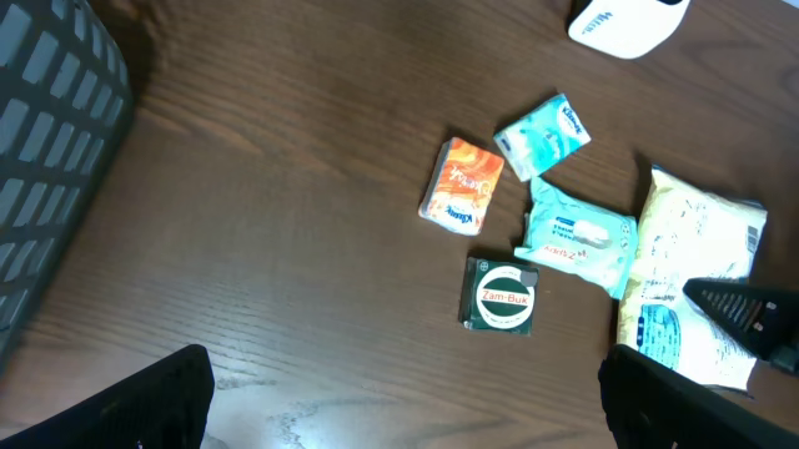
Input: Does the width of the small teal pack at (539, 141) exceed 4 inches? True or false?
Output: False.
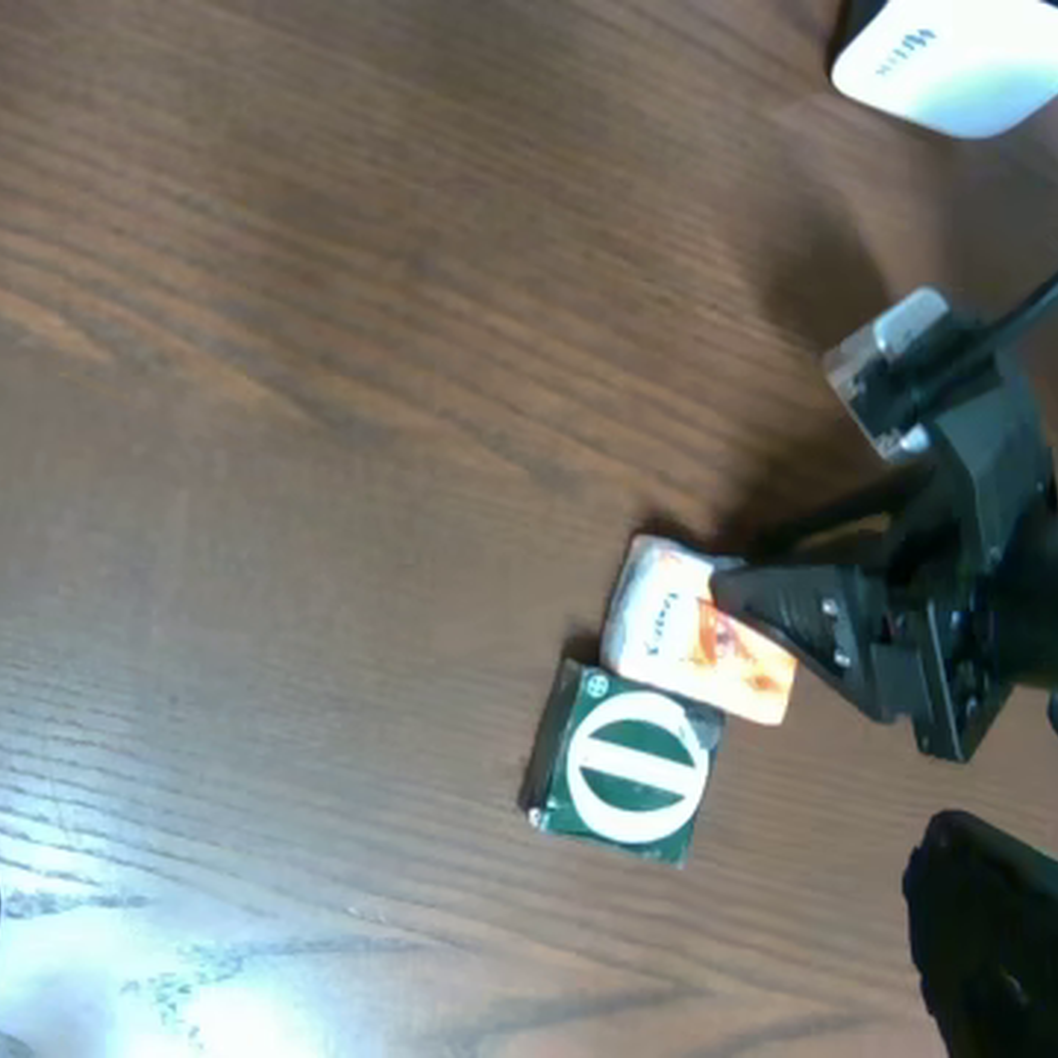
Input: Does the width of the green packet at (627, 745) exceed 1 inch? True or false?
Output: True.
